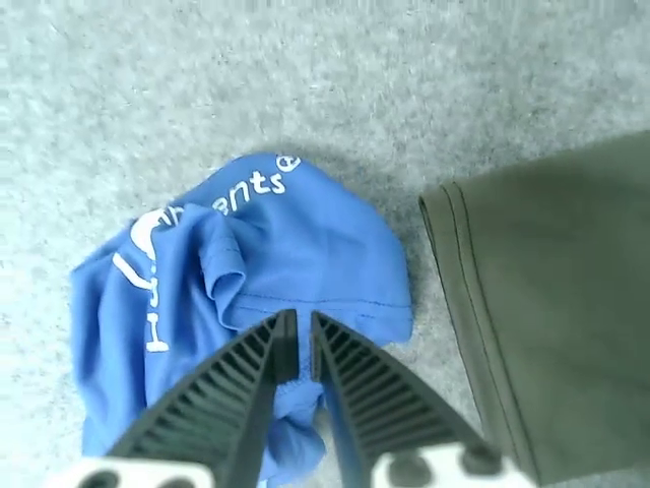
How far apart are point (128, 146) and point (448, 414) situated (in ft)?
0.861

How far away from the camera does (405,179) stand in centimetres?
25.2

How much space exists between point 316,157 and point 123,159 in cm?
12.3

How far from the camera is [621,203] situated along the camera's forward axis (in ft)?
0.758

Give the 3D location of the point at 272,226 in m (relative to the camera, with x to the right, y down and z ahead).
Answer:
(-0.023, -0.009, 0.212)

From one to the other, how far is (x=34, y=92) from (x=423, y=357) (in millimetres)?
297

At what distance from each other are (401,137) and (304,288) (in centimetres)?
10.5

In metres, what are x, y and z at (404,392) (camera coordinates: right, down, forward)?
(0.017, 0.031, 0.095)

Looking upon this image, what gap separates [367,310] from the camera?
8.39 inches

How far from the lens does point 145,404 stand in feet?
0.778

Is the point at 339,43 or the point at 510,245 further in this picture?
the point at 339,43

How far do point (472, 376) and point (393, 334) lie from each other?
5.8 cm

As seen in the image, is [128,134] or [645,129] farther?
[128,134]

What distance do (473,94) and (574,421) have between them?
176 mm

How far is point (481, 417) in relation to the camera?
0.779 feet

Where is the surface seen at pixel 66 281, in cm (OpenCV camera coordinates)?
(-16.1, 2.3, 28.8)

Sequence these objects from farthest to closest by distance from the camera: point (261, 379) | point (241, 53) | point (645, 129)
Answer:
point (241, 53) → point (645, 129) → point (261, 379)

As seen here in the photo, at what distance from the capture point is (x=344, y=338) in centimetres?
12.0

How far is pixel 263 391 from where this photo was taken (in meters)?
0.105

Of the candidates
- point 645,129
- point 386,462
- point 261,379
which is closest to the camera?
point 386,462

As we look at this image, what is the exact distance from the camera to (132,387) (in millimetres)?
234

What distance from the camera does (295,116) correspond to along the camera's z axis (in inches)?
10.46

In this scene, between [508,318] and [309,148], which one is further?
[309,148]
